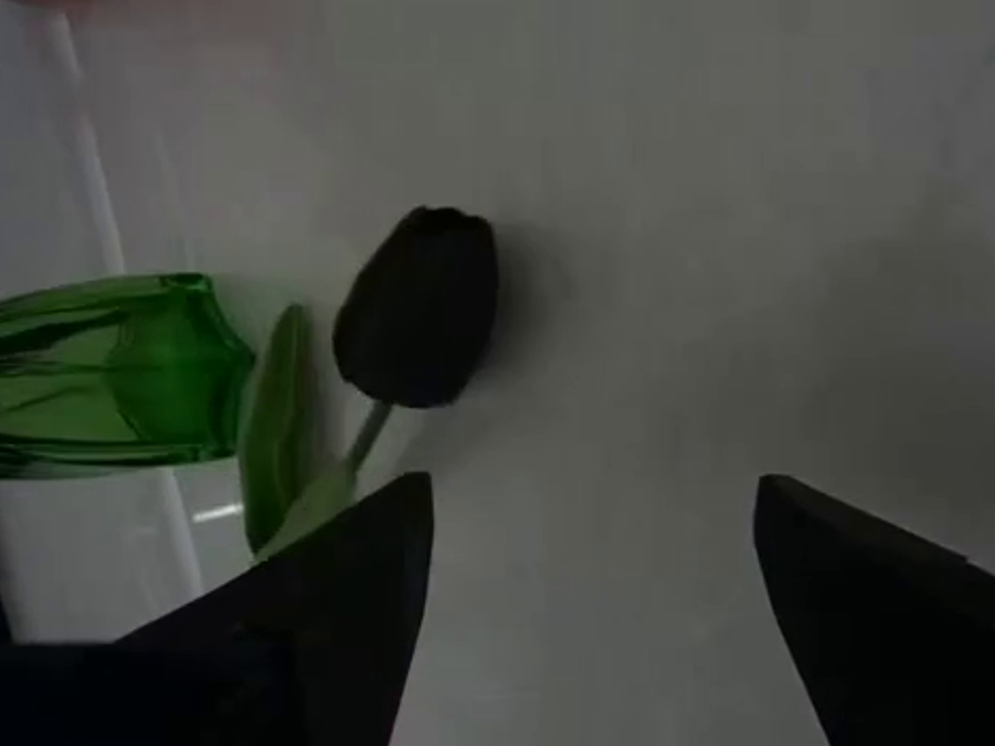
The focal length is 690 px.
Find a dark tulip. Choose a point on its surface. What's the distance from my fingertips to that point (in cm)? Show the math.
Where the fingertips would meet: at (608, 509), depth ≈ 11.0 cm
Dark tulip: at (417, 309), depth ≈ 14.8 cm
Ahead = object depth - fingertip depth = 14.8 - 11.0 = 3.8 cm
Right of the fingertips ≈ -3.7 cm
Down from the fingertips ≈ -3.6 cm
Total distance = sqrt(ahead^2 + right^2 + down^2) = sqrt(3.8^2 + (-3.7)^2 + (-3.6)^2) = 6.4 cm
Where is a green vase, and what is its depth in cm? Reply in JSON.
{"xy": [60, 387], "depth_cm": 17.6}
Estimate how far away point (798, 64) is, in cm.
14.0
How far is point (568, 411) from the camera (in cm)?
17.1
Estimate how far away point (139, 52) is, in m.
0.22
